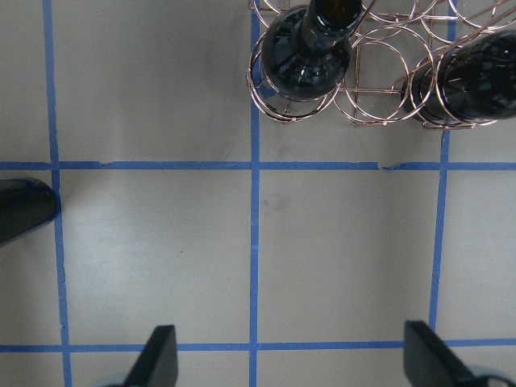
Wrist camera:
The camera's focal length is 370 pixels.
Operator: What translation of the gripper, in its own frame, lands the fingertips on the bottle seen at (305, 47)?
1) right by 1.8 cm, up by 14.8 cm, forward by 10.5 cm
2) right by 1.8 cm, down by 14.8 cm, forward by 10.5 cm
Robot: 1) right by 1.8 cm, up by 14.8 cm, forward by 10.5 cm
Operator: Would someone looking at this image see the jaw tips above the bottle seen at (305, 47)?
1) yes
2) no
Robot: 2) no
